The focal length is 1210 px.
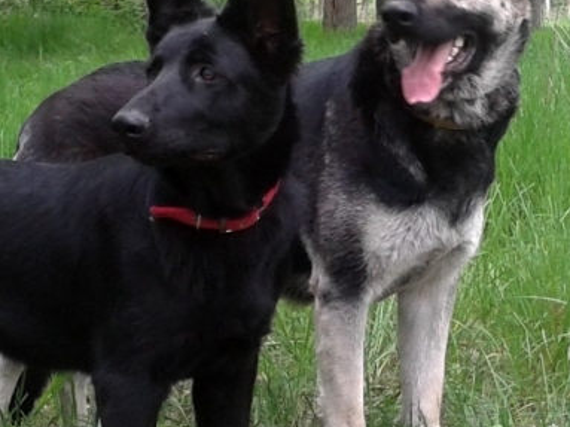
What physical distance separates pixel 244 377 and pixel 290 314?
1.65m

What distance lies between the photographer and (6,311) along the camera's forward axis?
10.3 feet

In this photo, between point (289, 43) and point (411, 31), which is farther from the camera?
point (411, 31)

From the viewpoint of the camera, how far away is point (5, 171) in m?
3.26

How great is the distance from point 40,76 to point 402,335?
5.66 m

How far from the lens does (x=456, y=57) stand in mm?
3950

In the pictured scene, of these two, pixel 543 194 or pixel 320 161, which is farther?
pixel 543 194

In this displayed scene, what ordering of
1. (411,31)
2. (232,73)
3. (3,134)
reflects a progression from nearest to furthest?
(232,73)
(411,31)
(3,134)

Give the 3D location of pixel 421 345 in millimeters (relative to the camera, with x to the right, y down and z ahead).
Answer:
(450, 435, 3994)

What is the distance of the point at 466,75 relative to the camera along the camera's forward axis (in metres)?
3.96

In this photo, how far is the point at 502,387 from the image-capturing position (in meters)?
4.10

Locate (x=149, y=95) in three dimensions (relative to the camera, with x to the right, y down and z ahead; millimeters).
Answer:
(-318, -276, 2838)

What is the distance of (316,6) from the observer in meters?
42.9

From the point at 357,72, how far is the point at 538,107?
2436 millimetres

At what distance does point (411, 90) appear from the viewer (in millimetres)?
3856

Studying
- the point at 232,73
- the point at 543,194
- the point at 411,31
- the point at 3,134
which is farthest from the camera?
the point at 3,134

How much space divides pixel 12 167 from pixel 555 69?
13.6 feet

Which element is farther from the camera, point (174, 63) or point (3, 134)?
point (3, 134)

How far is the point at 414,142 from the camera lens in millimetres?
3903

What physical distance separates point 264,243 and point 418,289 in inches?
45.3

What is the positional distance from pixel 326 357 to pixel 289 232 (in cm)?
78

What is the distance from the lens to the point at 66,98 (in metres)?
4.20

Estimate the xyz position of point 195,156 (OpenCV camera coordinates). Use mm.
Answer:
(-207, -131, 2811)
